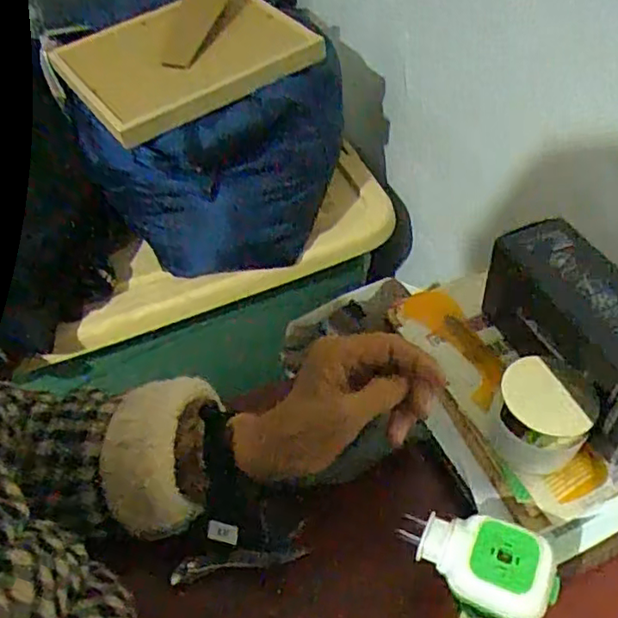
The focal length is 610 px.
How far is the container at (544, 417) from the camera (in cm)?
44.0
